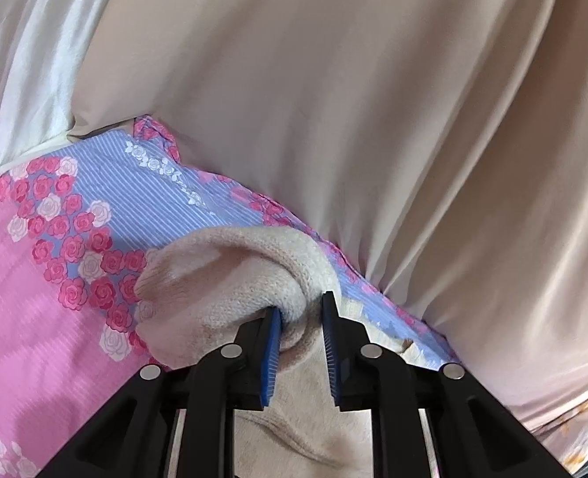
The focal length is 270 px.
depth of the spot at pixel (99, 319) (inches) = 8.7
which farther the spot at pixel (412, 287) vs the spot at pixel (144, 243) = spot at pixel (412, 287)
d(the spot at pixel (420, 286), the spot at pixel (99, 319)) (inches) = 19.8
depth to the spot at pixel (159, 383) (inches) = 2.3
